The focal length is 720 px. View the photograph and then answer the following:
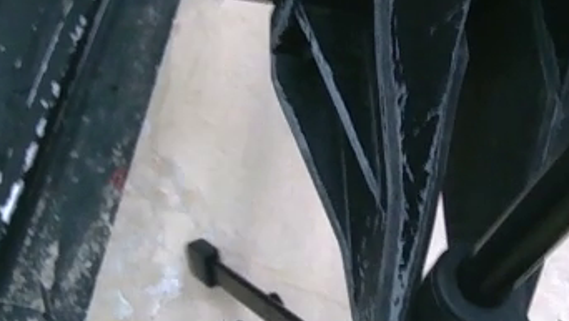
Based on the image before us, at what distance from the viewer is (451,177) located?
14.6cm

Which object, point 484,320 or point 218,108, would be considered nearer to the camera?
point 484,320

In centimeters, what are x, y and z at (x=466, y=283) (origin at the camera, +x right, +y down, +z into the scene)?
(3.4, 2.3, 13.0)

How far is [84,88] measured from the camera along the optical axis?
35.6cm

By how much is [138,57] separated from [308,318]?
0.503ft

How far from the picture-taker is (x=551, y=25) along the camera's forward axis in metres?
0.13

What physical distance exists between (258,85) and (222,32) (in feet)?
0.12

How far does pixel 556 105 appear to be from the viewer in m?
0.13

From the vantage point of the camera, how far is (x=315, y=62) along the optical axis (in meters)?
0.17

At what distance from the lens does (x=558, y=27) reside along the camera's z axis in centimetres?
12.7

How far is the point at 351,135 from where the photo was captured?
0.15 metres

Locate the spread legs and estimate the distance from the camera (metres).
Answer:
(258, 293), 0.299 metres

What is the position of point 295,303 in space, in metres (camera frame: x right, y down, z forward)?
(0.006, 0.060, 0.305)

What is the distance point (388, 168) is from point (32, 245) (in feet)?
0.73

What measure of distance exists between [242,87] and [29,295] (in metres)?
0.13

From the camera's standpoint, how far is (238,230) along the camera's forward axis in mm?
321

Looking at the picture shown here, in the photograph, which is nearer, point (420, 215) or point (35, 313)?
point (420, 215)
